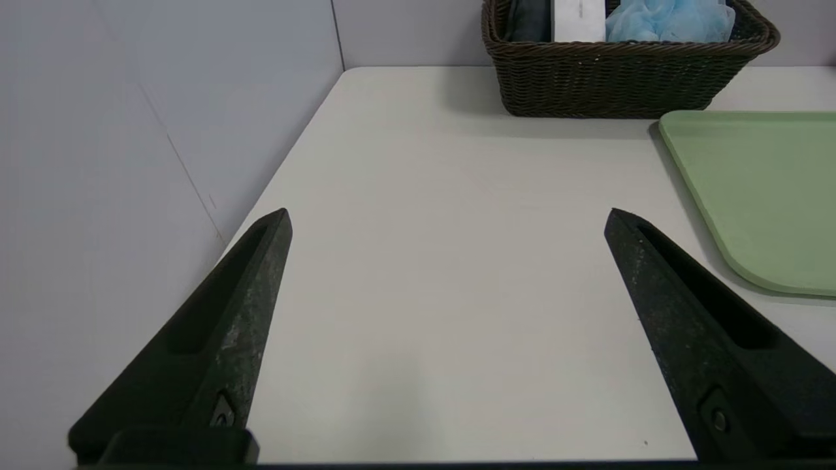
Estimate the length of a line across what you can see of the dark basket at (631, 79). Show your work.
True size ≈ 25.7 cm
Edges: (492, 59), (752, 59)
Apparent size = 752 - 492 = 260 px
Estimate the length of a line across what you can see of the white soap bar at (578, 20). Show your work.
True size ≈ 6.2 cm
Edges: (552, 20), (605, 20)
Apparent size = 605 - 552 = 53 px
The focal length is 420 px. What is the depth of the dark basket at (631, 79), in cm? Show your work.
Distance = focal length × true size / apparent size = 420 × 25.7 / 260 = 41.5 cm
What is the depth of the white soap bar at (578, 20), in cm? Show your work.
Distance = focal length × true size / apparent size = 420 × 6.2 / 53 = 49.1 cm
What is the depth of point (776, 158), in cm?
42.2
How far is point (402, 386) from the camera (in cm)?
28.1
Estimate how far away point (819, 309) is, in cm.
30.0
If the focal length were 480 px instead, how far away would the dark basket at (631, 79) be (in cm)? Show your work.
Distance = focal length × true size / apparent size = 480 × 25.7 / 260 = 47.4 cm
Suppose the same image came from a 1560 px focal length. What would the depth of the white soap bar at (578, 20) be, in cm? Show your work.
Distance = focal length × true size / apparent size = 1560 × 6.2 / 53 = 182.5 cm
